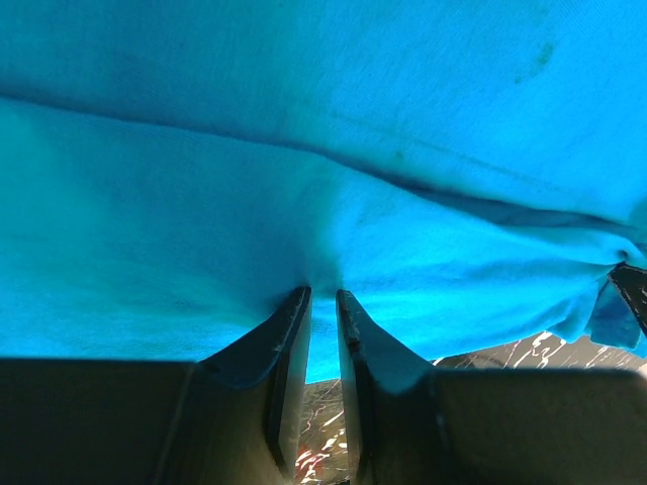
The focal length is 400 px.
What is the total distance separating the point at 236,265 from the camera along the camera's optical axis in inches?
4.94

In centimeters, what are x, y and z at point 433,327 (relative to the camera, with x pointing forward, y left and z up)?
(20.5, -5.6, -4.3)

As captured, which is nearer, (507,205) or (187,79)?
(187,79)

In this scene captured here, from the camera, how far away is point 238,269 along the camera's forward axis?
0.415 feet

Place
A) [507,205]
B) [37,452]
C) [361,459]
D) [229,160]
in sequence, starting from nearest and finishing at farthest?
[37,452], [361,459], [229,160], [507,205]

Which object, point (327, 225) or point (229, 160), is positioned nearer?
point (229, 160)

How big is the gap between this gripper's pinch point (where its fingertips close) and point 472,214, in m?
0.067

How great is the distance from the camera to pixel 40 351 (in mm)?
120

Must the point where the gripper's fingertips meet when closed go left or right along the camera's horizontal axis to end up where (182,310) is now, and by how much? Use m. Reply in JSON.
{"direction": "left", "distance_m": 0.045}

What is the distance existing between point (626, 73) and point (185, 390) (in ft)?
0.563

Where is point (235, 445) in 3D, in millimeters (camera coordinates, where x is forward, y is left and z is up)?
(50, 12, -26)

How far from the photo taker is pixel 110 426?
31mm

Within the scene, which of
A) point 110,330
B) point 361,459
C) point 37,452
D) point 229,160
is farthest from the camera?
point 110,330

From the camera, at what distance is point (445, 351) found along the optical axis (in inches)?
8.90

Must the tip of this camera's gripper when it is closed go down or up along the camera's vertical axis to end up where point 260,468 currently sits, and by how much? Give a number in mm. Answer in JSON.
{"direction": "down", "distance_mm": 17}

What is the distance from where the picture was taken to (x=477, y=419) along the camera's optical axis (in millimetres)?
32

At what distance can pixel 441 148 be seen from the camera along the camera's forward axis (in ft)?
0.417

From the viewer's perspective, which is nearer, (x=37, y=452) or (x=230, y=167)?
(x=37, y=452)

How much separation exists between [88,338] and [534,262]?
7.57 inches

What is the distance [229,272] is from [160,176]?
0.040 meters

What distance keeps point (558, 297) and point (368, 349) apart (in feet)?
0.630

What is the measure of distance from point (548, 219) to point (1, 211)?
0.199 m

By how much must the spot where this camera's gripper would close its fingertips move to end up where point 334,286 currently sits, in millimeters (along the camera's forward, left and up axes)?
(2, -5, 4)

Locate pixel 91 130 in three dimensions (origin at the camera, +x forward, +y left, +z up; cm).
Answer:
(8.5, 5.1, 2.5)

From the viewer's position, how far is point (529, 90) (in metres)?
0.125

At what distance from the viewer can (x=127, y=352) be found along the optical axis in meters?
0.135
